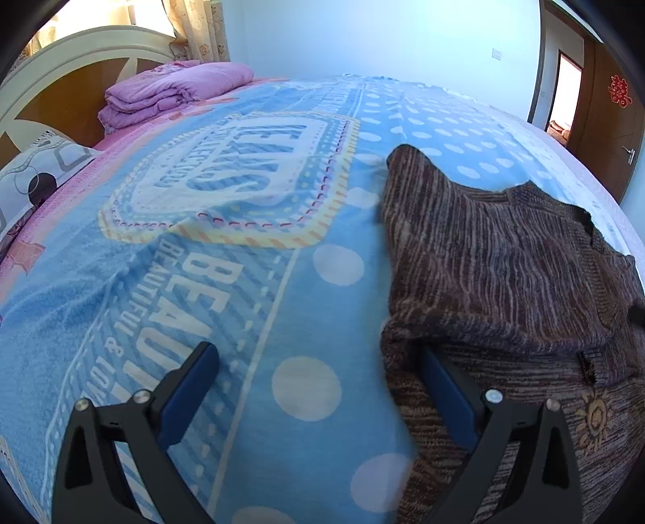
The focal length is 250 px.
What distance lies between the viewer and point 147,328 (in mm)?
117

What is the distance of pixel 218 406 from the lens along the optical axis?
94 mm

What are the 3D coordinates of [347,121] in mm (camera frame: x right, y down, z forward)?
(48, -228, 315)

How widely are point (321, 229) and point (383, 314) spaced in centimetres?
7.3

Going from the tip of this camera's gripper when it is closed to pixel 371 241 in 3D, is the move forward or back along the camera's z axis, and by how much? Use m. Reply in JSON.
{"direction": "forward", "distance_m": 0.026}

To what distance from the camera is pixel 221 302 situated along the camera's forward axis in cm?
12.9

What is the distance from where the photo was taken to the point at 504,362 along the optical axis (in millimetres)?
97

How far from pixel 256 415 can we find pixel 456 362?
3.81 inches

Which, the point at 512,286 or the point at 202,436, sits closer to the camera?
the point at 202,436

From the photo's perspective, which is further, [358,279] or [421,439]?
[358,279]

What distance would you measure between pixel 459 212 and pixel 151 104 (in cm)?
90.8

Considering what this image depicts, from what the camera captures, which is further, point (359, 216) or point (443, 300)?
point (359, 216)

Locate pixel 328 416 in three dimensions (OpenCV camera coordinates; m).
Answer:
(0.006, 0.060, 0.092)

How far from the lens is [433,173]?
17.0 cm

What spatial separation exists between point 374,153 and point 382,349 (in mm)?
220

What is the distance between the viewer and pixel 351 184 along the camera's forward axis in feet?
0.66

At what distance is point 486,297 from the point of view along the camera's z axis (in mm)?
117

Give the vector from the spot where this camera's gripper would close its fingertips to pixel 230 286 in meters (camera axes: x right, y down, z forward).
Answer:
(-0.048, -0.028, 0.005)

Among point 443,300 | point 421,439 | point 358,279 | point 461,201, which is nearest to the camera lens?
point 421,439

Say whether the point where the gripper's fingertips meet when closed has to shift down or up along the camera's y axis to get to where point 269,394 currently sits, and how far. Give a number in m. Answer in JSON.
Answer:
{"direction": "down", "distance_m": 0.018}

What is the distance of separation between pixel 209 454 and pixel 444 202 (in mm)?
208

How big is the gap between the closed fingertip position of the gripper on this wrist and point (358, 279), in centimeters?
4.1

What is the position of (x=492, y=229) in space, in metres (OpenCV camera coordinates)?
(0.135, -0.034, 0.150)

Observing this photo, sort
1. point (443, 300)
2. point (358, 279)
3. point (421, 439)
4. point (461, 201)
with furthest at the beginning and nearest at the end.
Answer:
point (461, 201) > point (358, 279) > point (443, 300) > point (421, 439)

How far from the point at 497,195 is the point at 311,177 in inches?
7.53

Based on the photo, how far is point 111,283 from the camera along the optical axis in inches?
5.30

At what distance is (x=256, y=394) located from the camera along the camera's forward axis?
0.10 m
